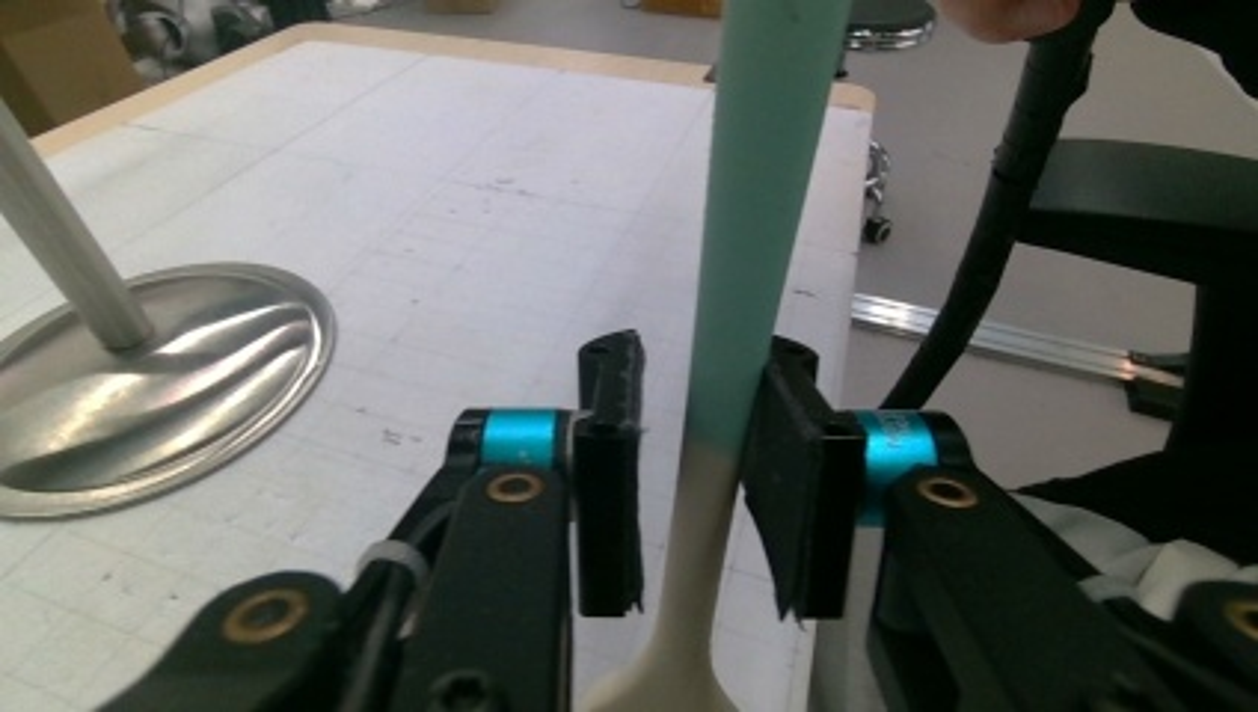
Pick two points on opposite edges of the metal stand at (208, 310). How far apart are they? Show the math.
Real span ≈ 12.3 cm
Edge pixels: (54, 310), (330, 310)
Apparent span = 330 - 54 = 276 px
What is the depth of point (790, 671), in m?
0.18
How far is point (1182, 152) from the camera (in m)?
0.31
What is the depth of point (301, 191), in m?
0.38
